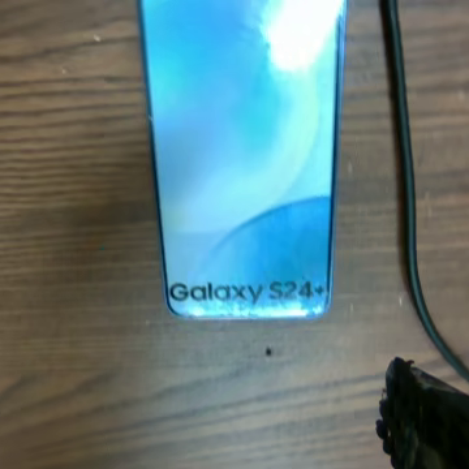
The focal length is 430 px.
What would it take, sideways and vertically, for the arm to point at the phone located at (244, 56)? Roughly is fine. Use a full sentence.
Getting the TCP in line with the phone located at (244, 56) takes 2 cm right and 6 cm up.
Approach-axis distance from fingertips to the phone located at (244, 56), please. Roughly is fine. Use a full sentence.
For the fingertips to be even with the phone located at (244, 56), the arm must advance 10 cm.
